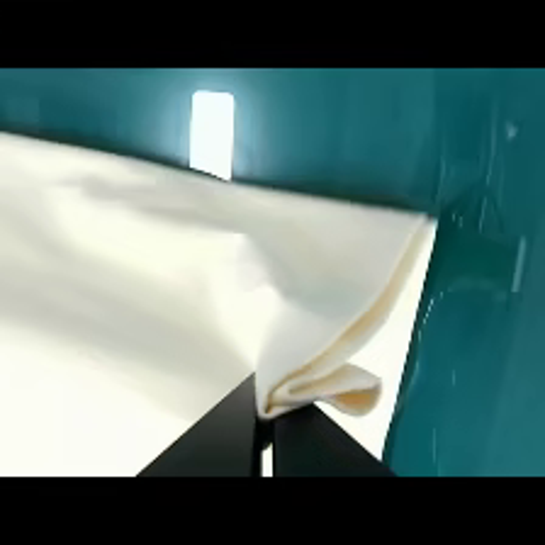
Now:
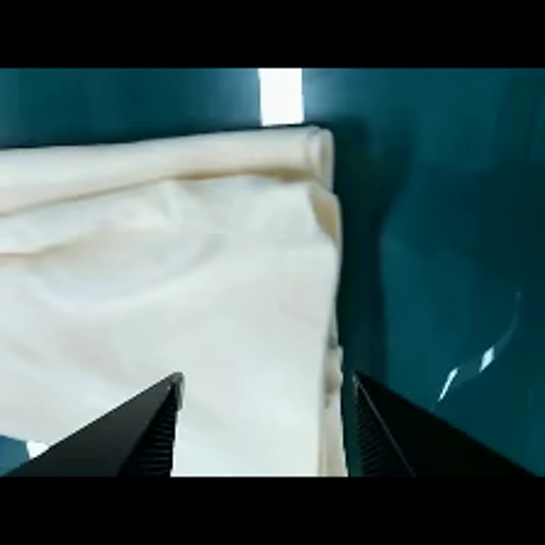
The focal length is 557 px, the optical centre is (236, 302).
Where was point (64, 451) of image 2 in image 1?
on the gripper
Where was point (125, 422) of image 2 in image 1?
on the gripper
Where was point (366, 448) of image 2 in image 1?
on the gripper
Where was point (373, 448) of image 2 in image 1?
on the gripper
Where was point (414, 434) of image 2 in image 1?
on the gripper
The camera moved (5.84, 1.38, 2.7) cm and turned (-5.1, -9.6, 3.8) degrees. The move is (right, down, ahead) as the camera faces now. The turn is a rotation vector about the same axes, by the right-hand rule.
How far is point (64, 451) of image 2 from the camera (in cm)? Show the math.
In image 1: it moves with the camera, so can't triangulate
Depth by eye ≈ 11.6 cm
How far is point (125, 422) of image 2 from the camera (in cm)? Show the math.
In image 1: it moves with the camera, so can't triangulate
Depth by eye ≈ 13.1 cm
